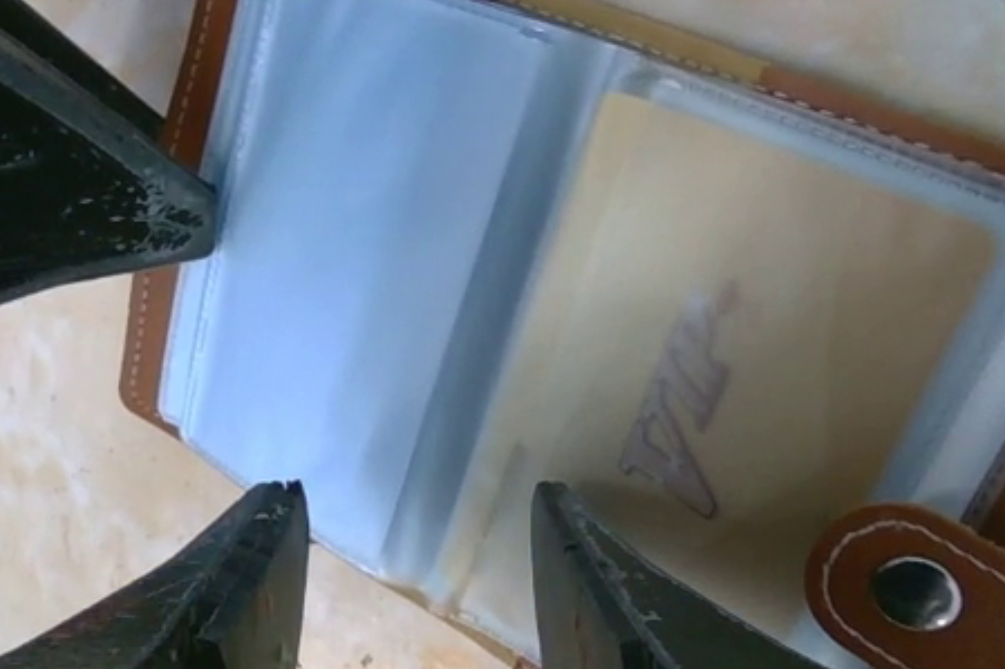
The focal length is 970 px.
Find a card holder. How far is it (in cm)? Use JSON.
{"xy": [401, 81], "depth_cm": 15.1}
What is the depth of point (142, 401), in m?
0.20
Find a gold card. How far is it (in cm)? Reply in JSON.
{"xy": [757, 289], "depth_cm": 13.2}
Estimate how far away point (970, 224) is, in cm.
11.8
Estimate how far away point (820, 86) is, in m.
0.13
